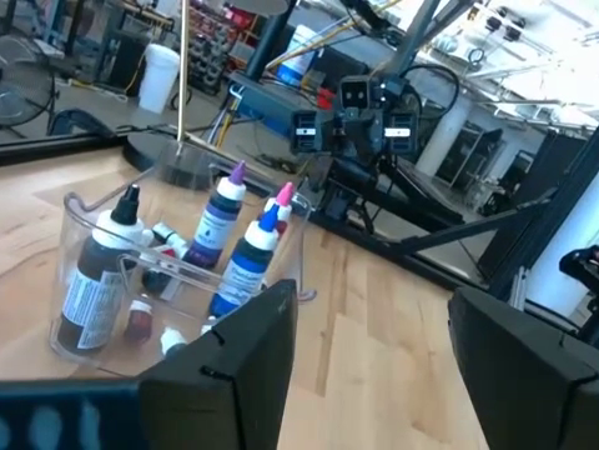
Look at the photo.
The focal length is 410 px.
Would the gripper have to move left or right to meet the white cap seen at (120,230)?
[A] left
[B] right
[A] left
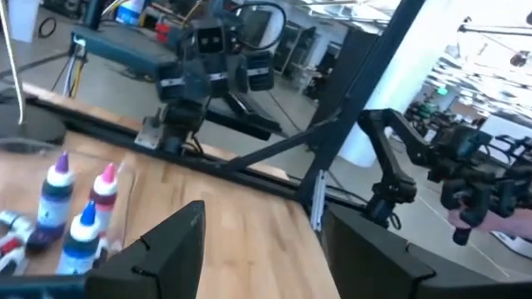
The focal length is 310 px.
Would the gripper have to move left or right to meet the bottles seen at (65,216)?
[A] left
[B] right
[A] left
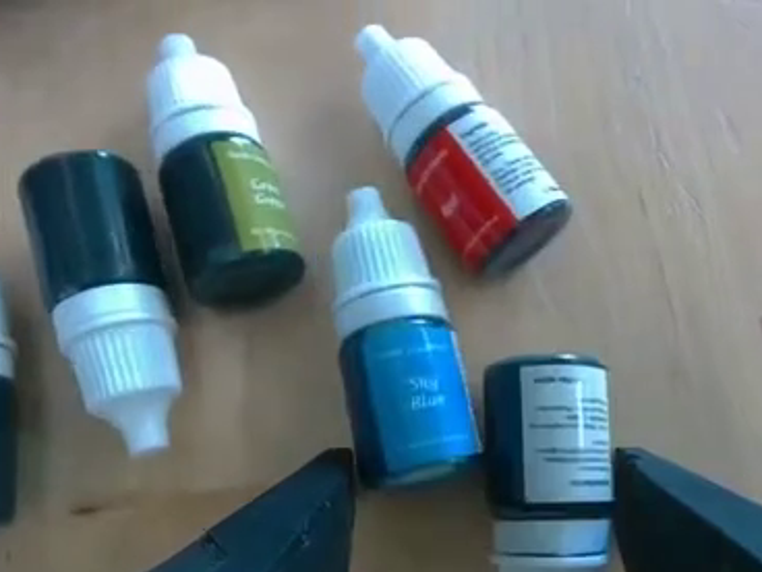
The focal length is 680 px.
Would the gripper have to move left or right to meet the blue bottle seen at (402,384)?
[A] right
[B] left
[B] left
